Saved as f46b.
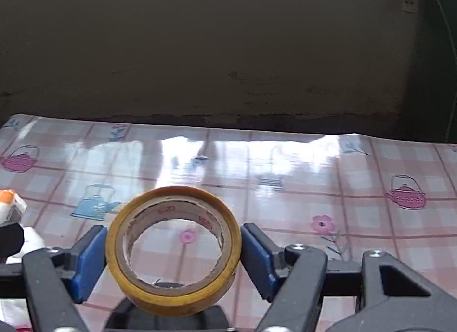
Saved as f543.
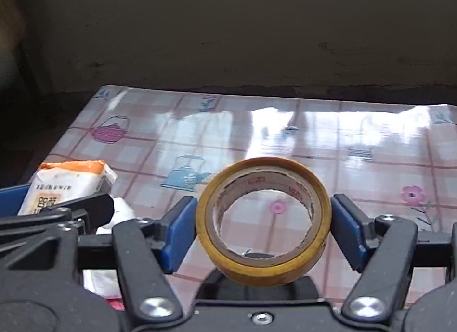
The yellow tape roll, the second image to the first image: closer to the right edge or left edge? Left edge
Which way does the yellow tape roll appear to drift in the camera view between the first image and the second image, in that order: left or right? Right
